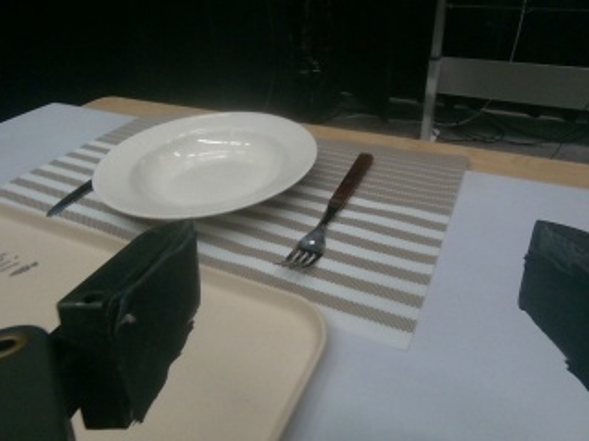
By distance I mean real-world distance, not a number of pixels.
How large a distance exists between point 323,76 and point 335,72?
0.143 m

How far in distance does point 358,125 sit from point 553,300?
201.1 centimetres

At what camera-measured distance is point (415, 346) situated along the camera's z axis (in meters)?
0.244

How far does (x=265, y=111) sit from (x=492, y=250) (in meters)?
1.481

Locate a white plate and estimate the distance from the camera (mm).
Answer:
[205, 162], 447 mm

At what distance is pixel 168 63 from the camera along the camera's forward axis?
1.567 metres

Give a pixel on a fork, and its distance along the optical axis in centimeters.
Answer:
(328,212), 36.0 centimeters

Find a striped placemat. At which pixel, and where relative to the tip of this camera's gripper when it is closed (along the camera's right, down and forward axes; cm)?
(391,248), offset (6.2, 1.6, 20.7)

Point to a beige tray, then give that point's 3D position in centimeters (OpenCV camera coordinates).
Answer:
[13,276], at (-21.8, 4.4, 32.4)

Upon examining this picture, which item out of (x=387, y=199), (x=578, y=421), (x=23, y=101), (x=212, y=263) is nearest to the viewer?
(x=578, y=421)

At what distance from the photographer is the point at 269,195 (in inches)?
13.00

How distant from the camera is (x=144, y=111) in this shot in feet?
2.178

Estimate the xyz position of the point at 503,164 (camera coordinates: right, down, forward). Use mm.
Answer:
(245, -66, 452)

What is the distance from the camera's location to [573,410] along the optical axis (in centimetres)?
20.3

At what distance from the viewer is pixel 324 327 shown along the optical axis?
9.63 inches

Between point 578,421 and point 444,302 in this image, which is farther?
point 444,302

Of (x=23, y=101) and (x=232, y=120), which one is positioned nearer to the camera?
(x=232, y=120)

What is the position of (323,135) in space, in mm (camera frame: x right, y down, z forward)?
(40, -118, 550)

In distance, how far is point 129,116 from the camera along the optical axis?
597 millimetres

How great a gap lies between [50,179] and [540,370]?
49.0cm

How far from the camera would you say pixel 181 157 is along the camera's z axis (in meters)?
0.450
